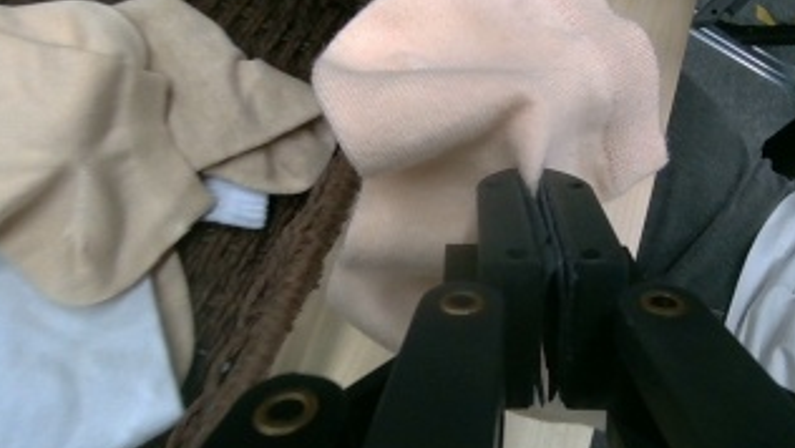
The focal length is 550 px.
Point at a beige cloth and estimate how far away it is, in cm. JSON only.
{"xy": [106, 99], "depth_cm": 20.7}
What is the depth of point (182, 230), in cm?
22.6
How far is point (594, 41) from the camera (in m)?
0.140
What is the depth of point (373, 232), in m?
0.130
